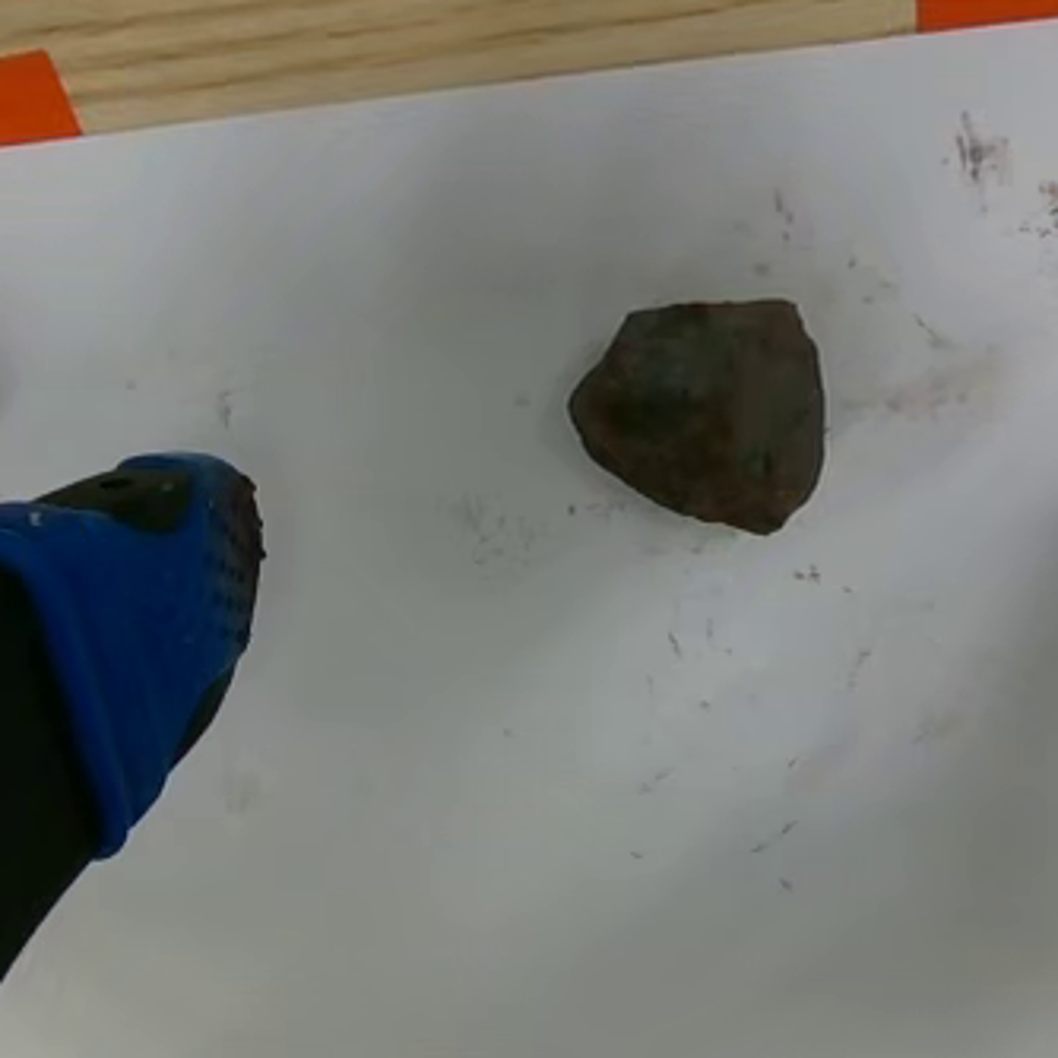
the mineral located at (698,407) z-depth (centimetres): 11.8
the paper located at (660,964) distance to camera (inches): 7.0
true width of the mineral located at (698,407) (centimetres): 2.6
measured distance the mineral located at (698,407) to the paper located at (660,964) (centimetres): 9.5
